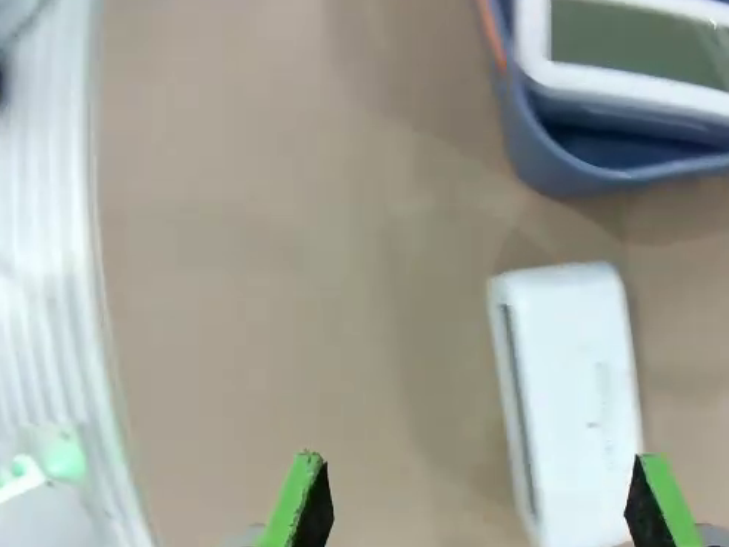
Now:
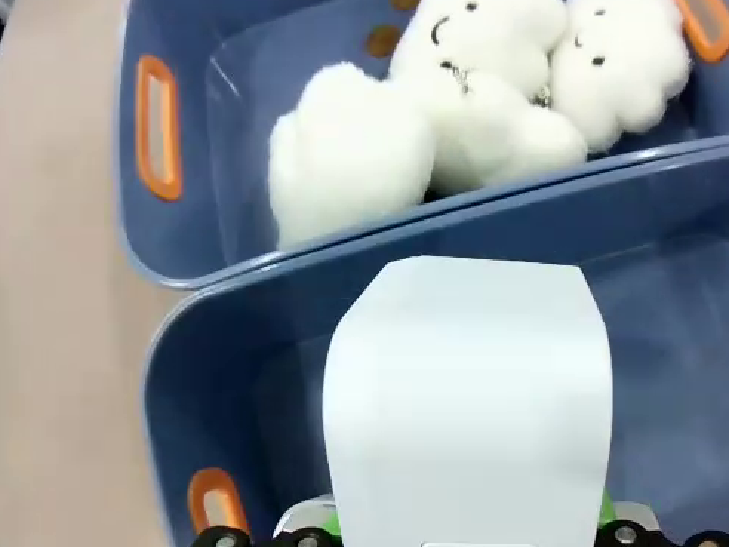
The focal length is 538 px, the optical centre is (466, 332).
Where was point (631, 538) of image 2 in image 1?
on the gripper
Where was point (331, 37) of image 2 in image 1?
out of view
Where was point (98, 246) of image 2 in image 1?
out of view
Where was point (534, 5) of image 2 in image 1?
out of view
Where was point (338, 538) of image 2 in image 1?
on the gripper
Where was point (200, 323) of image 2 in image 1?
out of view
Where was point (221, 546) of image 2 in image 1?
on the gripper
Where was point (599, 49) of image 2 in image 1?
out of view
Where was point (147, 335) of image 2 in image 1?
out of view
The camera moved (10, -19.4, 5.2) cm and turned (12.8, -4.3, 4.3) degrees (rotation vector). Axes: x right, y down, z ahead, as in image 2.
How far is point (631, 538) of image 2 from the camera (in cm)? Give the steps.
In image 1: it moves with the camera, so can't triangulate
Depth ~ 10.5 cm
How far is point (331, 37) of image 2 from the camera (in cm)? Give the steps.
In image 1: out of view, so can't triangulate
Depth ~ 27.5 cm
